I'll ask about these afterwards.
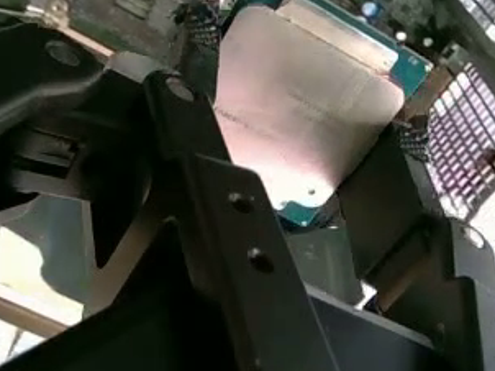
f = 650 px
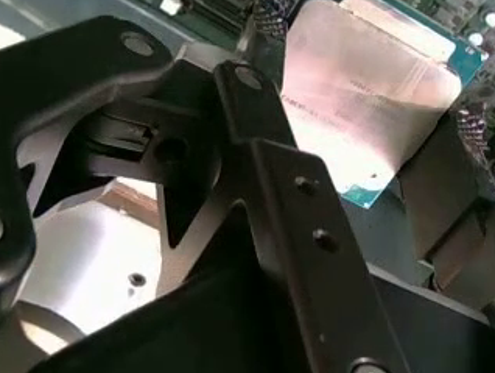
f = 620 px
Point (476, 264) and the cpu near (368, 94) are 5 centimetres apart.
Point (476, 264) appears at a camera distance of 11 centimetres.
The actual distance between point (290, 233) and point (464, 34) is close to 29 centimetres.
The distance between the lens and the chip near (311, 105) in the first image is 14 centimetres.
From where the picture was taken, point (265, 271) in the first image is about 8 centimetres away.
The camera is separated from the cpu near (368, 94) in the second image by 14 centimetres.
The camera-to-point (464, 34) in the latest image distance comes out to 33 centimetres.
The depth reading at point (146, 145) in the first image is 10 centimetres.
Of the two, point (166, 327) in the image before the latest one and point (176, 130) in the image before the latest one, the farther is point (176, 130) in the image before the latest one.
